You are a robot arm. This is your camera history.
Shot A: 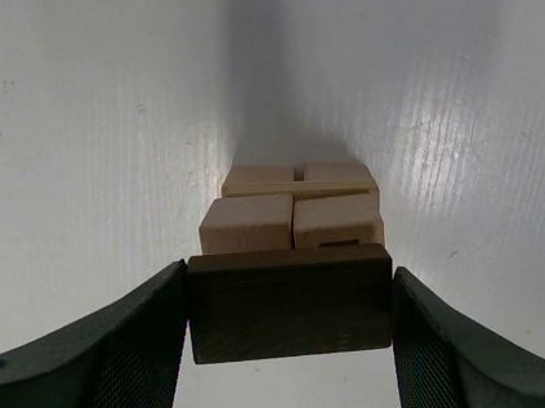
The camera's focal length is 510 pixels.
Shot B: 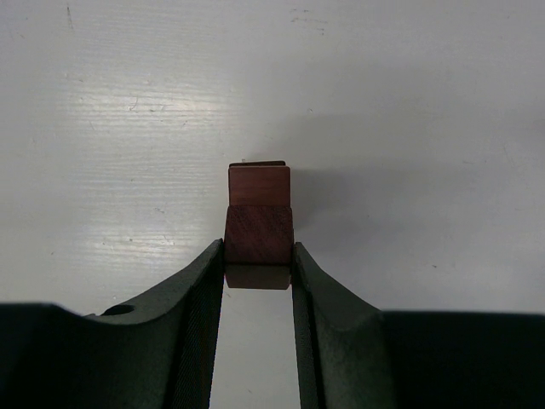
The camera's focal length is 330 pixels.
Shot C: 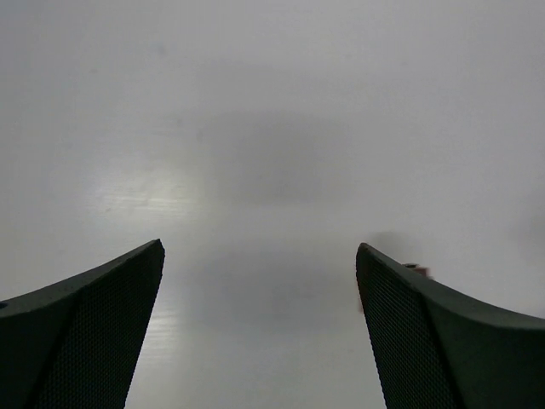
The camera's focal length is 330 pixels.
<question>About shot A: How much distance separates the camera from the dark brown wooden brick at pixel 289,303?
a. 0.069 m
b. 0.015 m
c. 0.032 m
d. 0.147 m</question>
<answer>d.</answer>
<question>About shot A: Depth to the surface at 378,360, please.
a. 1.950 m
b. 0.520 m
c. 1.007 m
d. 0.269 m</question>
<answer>d.</answer>
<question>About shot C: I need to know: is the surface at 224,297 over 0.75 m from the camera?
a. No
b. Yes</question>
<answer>a.</answer>
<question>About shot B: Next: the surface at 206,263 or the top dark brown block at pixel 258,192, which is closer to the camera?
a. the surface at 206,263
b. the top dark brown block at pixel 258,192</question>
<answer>a.</answer>
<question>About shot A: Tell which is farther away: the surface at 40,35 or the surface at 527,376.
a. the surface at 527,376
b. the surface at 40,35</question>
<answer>b.</answer>
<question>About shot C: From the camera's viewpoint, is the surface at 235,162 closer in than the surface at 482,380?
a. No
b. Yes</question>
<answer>a.</answer>
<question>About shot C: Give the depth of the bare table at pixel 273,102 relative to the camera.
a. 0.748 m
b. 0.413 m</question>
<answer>b.</answer>
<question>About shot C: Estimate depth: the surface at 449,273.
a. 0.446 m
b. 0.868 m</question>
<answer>a.</answer>
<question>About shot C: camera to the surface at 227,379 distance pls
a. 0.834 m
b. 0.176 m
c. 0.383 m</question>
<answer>c.</answer>
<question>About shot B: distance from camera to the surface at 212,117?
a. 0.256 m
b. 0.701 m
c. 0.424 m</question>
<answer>a.</answer>
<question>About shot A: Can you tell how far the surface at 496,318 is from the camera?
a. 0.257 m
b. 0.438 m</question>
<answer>a.</answer>
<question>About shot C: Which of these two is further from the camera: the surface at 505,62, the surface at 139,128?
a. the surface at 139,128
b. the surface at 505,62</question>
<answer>b.</answer>
